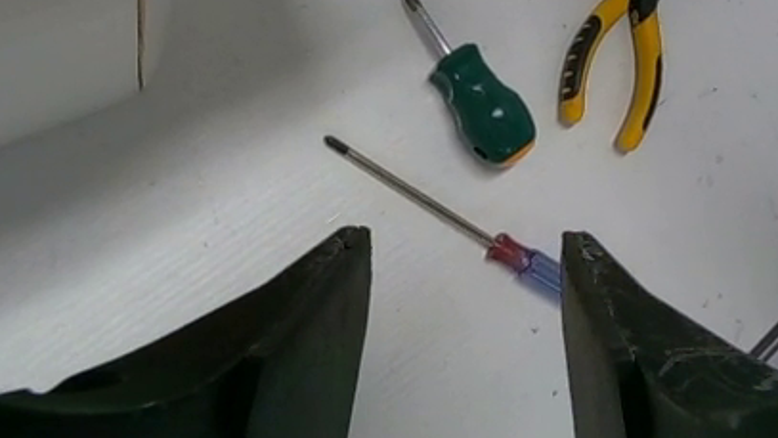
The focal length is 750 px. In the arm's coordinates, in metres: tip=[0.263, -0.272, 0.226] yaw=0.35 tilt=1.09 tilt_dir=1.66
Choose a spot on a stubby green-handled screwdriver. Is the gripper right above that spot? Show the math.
Stubby green-handled screwdriver: pixel (490, 111)
Going straight down, the gripper lands at: (268, 260)
Offset right in the image ≈ 0.094 m
Offset up in the image ≈ 0.072 m
Image right, in the arm's axes = (cos(yaw), sin(yaw)) = (cos(0.35), sin(0.35)) = (0.939, 0.343)
Image up, in the arm's axes = (-sin(yaw), cos(yaw)) = (-0.343, 0.939)
Move = offset right · image right + offset up · image up = 0.094 · (0.939, 0.343) + 0.072 · (-0.343, 0.939) = (0.064, 0.100) m
Target = tip + move = (0.263, -0.272) + (0.064, 0.100) = (0.327, -0.172) m
Length of the move = √(0.064² + 0.100²) = 0.119 m
Lined up (within 0.02 m)? 0.119 ≥ 0.02, so no
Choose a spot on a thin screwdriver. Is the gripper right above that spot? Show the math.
Thin screwdriver: pixel (532, 264)
Going straight down, the gripper lands at: (268, 260)
Offset right in the image ≈ 0.128 m
Offset up in the image ≈ 0.000 m
Image right, in the arm's axes = (cos(yaw), sin(yaw)) = (cos(0.35), sin(0.35)) = (0.939, 0.343)
Image up, in the arm's axes = (-sin(yaw), cos(yaw)) = (-0.343, 0.939)
Move = offset right · image right + offset up · image up = 0.128 · (0.939, 0.343) + 0.000 · (-0.343, 0.939) = (0.120, 0.044) m
Target = tip + move = (0.263, -0.272) + (0.120, 0.044) = (0.383, -0.228) m
Length of the move = √(0.120² + 0.044²) = 0.128 m
Lined up (within 0.02 m)? 0.128 ≥ 0.02, so no
